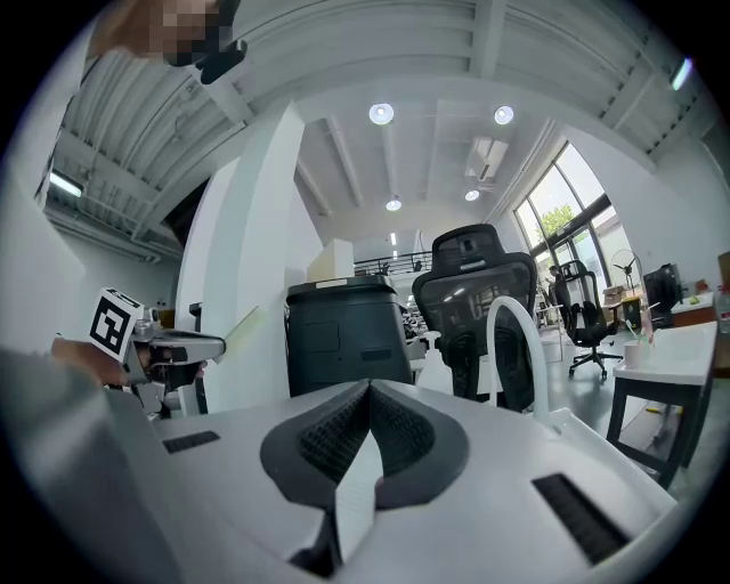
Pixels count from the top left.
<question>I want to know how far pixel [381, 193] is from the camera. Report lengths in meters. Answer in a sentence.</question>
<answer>It's 6.04 meters away.</answer>
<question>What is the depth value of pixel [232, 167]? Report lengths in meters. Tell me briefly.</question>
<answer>Estimated at 1.31 meters.</answer>
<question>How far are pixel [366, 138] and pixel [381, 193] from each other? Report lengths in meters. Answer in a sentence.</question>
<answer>It comes to 2.18 meters.</answer>
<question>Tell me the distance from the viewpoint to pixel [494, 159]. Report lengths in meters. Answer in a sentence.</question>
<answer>I'd say 3.70 meters.</answer>
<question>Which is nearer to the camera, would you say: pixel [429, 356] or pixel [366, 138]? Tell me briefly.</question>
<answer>Pixel [429, 356], it seems.</answer>
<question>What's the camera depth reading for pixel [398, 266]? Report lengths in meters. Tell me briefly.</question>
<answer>6.37 meters from the camera.</answer>
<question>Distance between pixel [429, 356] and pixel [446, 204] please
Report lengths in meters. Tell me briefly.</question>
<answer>approx 7.49 meters</answer>
